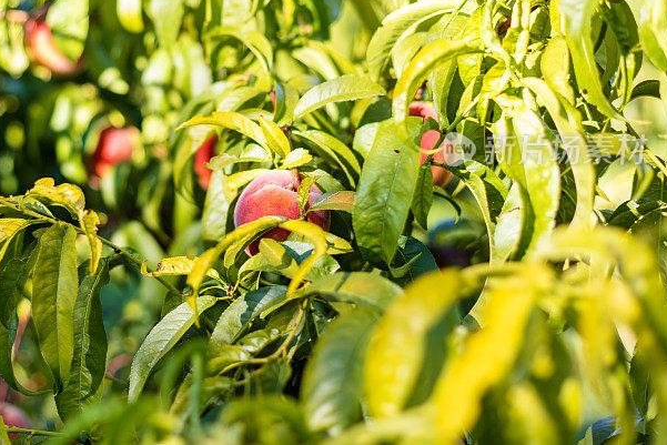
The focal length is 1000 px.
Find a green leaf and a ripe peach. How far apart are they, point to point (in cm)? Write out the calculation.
Green leaf: at (584, 9), depth ≈ 60.8 cm
Ripe peach: at (275, 203), depth ≈ 79.5 cm
Offset across the image ≈ 22.2 cm
Depth offset = 79.5 - 60.8 = 18.7 cm
Distance = √(offset across the image² + depth offset²) = √(22.2² + 18.7²) = 29.0 cm
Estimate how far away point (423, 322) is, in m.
0.485
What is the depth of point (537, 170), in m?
0.633
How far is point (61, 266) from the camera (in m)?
0.702
